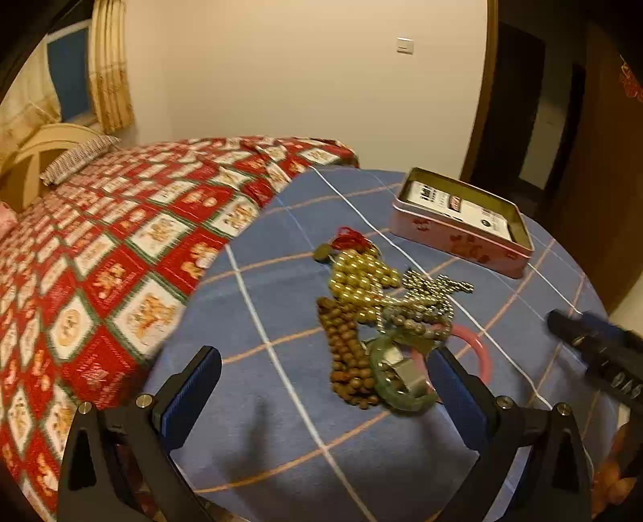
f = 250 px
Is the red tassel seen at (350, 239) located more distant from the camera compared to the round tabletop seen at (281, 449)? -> yes
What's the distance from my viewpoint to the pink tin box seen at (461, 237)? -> The camera is 10.2 inches from the pink tin box seen at (461, 237).
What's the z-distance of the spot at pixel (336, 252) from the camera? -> The camera is 10.5 inches from the spot at pixel (336, 252).
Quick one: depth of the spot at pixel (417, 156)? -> I'd estimate 49.5 inches.
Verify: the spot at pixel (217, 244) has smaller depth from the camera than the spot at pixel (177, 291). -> no
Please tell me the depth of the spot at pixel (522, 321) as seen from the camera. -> The camera is 8.1 inches from the spot at pixel (522, 321).
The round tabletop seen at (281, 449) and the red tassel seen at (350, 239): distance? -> Estimated: 8.4 inches.
